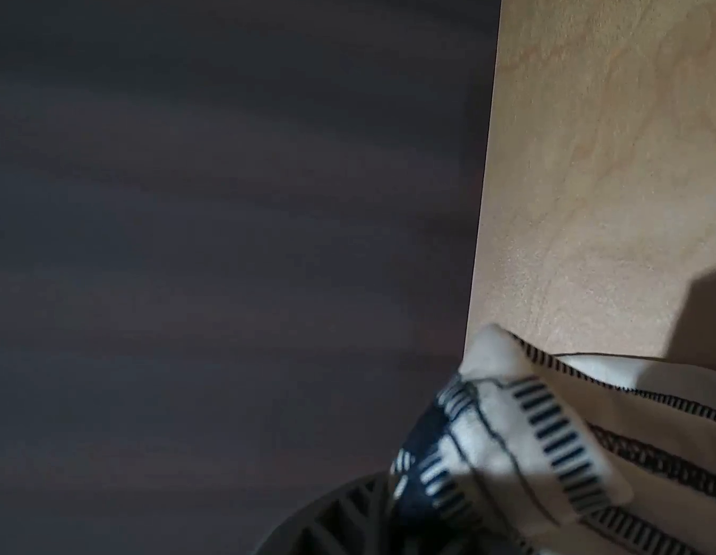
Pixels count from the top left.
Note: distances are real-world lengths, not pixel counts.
The vector from point (309, 31) to point (309, 149) has a length of 16 centimeters.
Given point (581, 264) and point (294, 504), the farther one from the lens is point (294, 504).
From the lens, point (12, 52) is about 61 centimeters away.
From the lens, point (326, 422) is about 78 centimeters away.
The distance from the camera to point (268, 110) comes out to 72 centimeters.
The image puts point (309, 149) at a depth of 74 centimeters.
Along the camera's viewing axis, point (309, 31) is 73 centimeters out.
